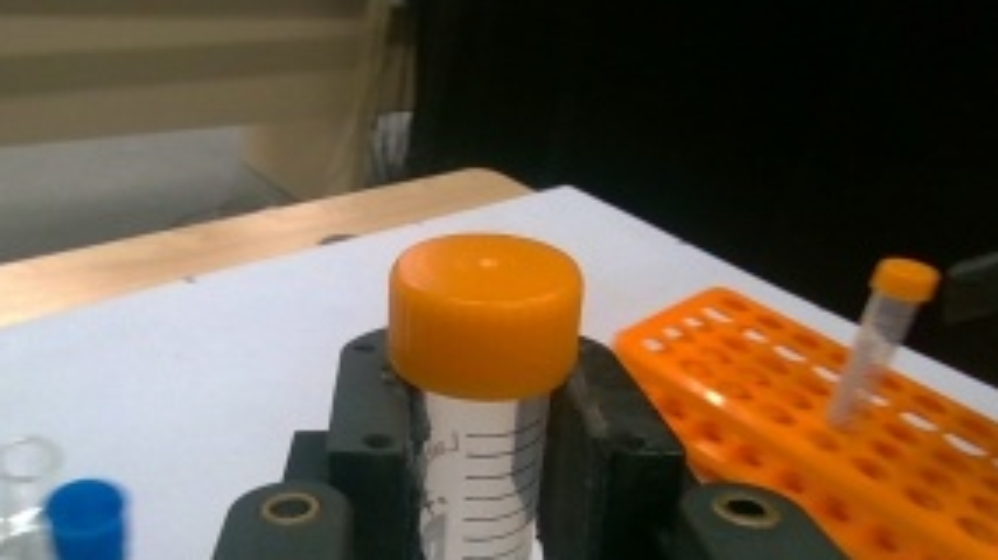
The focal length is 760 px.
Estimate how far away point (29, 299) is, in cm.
46.9
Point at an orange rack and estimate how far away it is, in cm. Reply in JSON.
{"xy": [982, 530], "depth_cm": 31.8}
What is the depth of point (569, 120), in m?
1.452
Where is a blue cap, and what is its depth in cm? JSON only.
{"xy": [85, 502], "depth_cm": 15.2}
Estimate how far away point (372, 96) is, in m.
1.898
